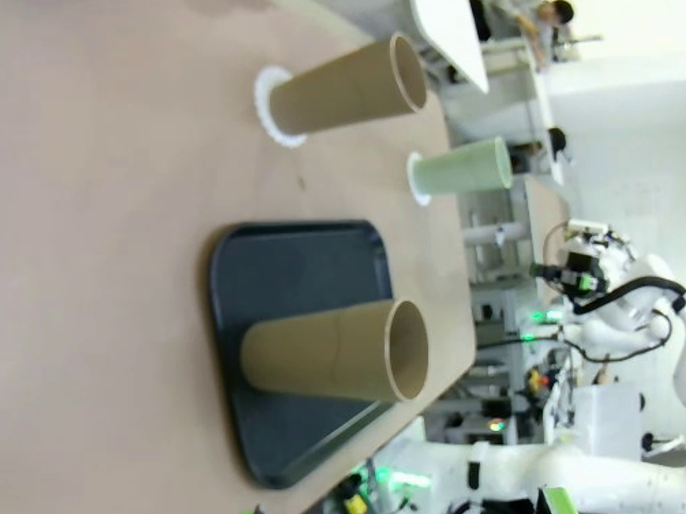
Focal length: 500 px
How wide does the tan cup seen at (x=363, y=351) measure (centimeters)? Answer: The tan cup seen at (x=363, y=351): about 7.0 centimeters.
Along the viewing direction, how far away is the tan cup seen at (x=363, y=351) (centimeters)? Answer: It's roughly 37.2 centimeters from the lens.
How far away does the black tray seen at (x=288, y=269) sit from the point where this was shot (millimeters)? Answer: 521 millimeters.
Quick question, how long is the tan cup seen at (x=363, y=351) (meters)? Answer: Around 0.167 meters, longest side.
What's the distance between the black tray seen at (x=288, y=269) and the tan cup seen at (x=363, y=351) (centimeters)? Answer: Straight line: 18.8 centimeters.
